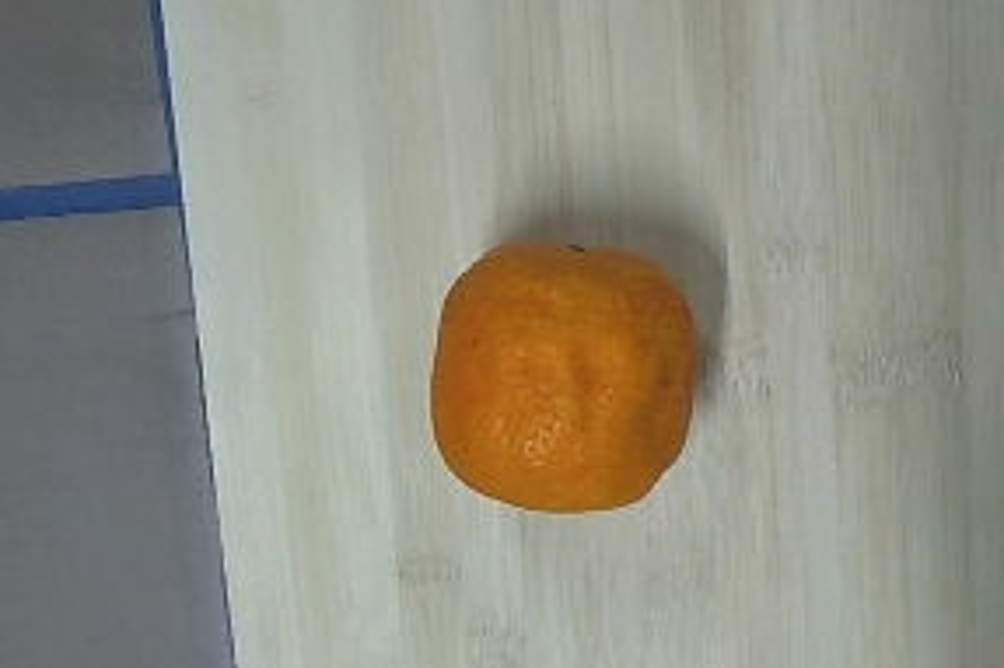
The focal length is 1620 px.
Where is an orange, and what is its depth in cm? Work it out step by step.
Location: (568, 379)
Opposite edges: (551, 510), (582, 247)
Span in the image = sqrt((582 - 551)**2 + (510 - 247)**2) = 265 px
True span ~ 7.1 cm
Distance from the camera = focal length * true span / span in the image = 1620 * 7.1 / 265 = 43.4 cm
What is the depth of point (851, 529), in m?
0.485
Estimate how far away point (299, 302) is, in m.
0.477
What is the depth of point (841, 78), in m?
0.461
